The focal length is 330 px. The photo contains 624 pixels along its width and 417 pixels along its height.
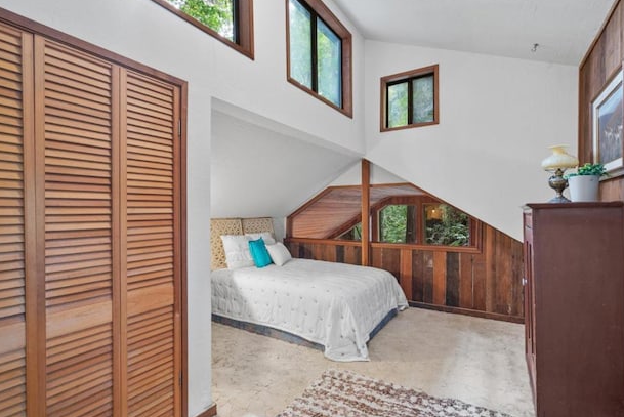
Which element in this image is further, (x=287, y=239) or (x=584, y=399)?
(x=287, y=239)

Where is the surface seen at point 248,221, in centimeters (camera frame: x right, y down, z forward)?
(-89, 19, 456)

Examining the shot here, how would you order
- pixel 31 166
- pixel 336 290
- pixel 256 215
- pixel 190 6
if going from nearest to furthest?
pixel 31 166, pixel 190 6, pixel 336 290, pixel 256 215

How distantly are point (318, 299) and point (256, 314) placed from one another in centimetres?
75

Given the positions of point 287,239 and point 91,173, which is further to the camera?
point 287,239

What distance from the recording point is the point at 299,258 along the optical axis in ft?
16.0

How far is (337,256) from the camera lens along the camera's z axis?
15.5ft

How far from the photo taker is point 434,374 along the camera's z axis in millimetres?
2512

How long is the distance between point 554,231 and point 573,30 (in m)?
1.50

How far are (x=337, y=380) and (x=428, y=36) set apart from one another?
3.33 metres

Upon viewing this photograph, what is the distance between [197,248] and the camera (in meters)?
1.86

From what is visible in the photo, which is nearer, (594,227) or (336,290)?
(594,227)

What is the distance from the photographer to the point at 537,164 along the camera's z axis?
3.11 meters

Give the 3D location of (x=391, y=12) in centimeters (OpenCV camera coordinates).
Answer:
(74, -182, 310)

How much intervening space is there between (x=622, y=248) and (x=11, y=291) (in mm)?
2858

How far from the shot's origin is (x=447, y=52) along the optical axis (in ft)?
11.8

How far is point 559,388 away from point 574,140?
7.01ft

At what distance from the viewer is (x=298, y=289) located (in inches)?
123

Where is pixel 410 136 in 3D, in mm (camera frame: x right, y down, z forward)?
(1135, -828, 3828)

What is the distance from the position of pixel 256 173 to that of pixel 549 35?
9.24ft

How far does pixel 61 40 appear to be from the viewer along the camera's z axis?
1.29 meters

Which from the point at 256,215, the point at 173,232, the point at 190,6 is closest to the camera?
the point at 173,232

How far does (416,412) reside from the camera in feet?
6.64
